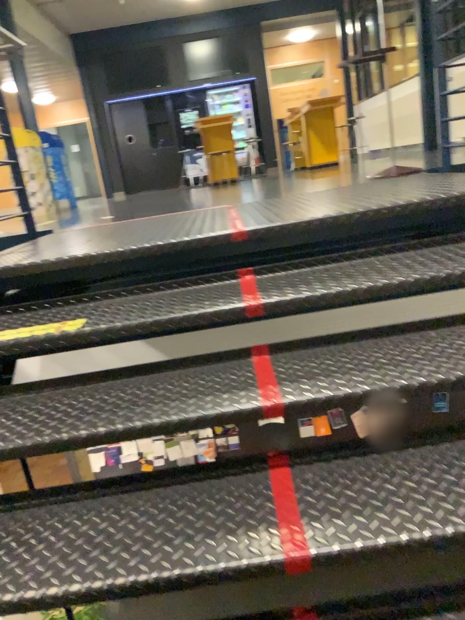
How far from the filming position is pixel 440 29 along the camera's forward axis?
2.67 metres

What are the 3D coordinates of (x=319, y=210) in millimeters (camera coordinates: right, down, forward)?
(327, -342, 1916)

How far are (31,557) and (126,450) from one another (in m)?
0.29

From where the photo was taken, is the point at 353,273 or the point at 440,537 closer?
the point at 440,537

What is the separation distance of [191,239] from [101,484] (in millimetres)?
811

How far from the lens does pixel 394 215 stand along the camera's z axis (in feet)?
5.83

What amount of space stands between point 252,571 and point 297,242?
44.7 inches

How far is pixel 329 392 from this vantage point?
1229mm

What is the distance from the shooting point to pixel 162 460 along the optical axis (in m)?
1.26

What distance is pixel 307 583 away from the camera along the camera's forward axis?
98 centimetres

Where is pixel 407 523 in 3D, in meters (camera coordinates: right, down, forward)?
(0.34, 0.43, 1.00)

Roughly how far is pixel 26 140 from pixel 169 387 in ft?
6.61

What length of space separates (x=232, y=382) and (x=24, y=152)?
2078 millimetres

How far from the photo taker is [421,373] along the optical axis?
4.15ft

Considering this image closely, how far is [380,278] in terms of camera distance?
1512mm

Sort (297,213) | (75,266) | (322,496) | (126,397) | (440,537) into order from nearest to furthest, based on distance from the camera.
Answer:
(440,537) < (322,496) < (126,397) < (75,266) < (297,213)

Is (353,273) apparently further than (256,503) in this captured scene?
Yes

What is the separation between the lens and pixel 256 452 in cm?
127

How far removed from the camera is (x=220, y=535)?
1.05 meters

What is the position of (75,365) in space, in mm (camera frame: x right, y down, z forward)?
(-721, 288, 2389)

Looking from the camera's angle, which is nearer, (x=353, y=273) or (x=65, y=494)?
(x=65, y=494)

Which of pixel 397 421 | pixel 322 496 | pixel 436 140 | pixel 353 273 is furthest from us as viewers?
pixel 436 140

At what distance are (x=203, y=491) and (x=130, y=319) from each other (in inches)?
21.3
